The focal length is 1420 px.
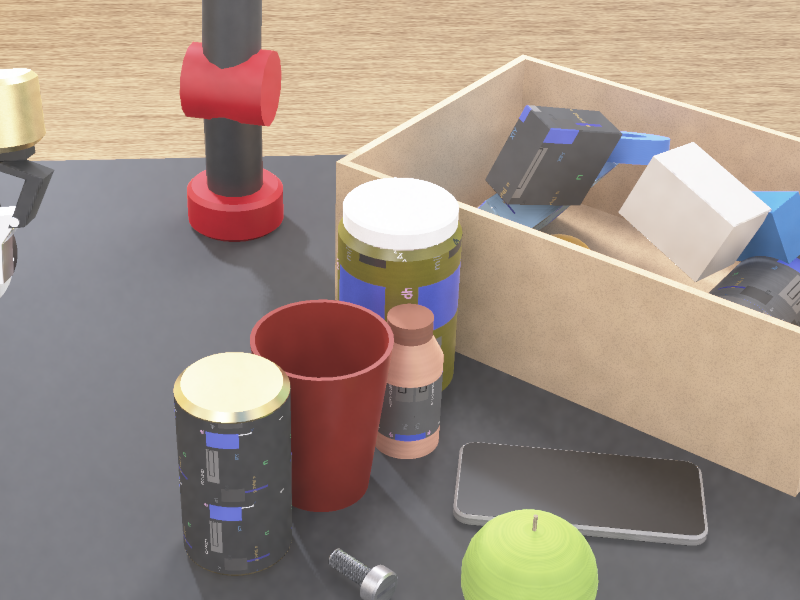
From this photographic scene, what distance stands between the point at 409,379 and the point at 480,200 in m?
0.359

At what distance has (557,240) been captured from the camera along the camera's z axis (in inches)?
37.71

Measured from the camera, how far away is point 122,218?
120.5 centimetres

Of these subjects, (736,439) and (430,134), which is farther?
(430,134)

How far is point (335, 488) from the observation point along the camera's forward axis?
0.888 metres

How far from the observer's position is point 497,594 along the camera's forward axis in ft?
2.535

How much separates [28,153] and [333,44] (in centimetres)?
250.1

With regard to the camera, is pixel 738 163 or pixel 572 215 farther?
pixel 572 215

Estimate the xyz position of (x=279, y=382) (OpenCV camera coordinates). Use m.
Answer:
(-0.068, 0.047, 0.808)

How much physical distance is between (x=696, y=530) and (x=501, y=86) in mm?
461

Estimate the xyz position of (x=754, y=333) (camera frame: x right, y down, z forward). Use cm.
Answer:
(22.2, 2.1, 89.1)

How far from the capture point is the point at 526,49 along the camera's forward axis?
3122 millimetres

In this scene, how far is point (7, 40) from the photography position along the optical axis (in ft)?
10.082

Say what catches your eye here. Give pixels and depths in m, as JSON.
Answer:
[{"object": "bottle", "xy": [411, 386], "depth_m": 0.915}, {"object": "phone", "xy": [584, 491], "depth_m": 0.912}]

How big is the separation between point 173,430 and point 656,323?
33.1 centimetres

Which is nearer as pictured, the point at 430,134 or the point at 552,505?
the point at 552,505

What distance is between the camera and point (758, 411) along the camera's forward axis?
3.002ft

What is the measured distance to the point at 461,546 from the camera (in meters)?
0.877
